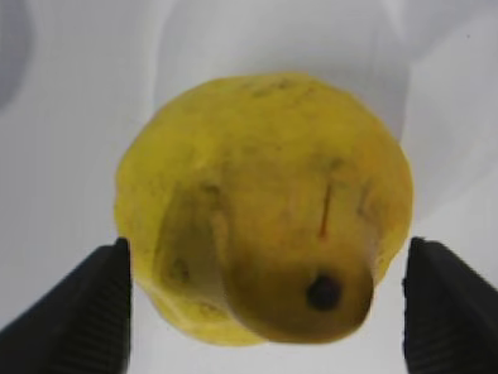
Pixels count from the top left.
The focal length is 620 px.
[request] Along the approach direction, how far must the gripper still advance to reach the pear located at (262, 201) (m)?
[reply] About 0.008 m along the axis.
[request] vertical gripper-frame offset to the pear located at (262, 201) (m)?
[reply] The pear located at (262, 201) is 0.014 m up.
